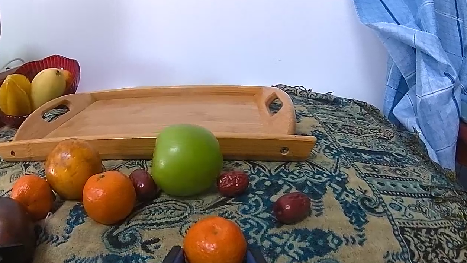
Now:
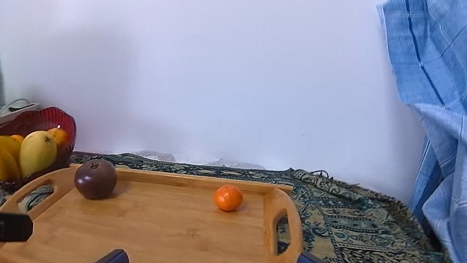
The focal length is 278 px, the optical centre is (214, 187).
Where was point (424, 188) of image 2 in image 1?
[393, 99]
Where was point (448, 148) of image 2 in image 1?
[410, 63]
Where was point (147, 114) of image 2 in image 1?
[139, 54]
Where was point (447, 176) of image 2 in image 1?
[412, 86]
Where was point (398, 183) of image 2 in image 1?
[369, 100]
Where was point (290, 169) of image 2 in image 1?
[272, 86]
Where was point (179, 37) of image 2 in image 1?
out of view
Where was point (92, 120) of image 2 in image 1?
[88, 67]
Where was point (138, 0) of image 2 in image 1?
out of view
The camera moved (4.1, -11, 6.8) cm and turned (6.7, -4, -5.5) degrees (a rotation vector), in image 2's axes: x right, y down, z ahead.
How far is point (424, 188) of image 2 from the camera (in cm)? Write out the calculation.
In image 1: (393, 99)
Lens distortion: too large to triangulate
Depth by eye ≈ 47.8 cm
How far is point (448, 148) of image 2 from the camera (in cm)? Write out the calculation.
In image 1: (410, 63)
Lens distortion: too large to triangulate
Depth by eye ≈ 41.8 cm
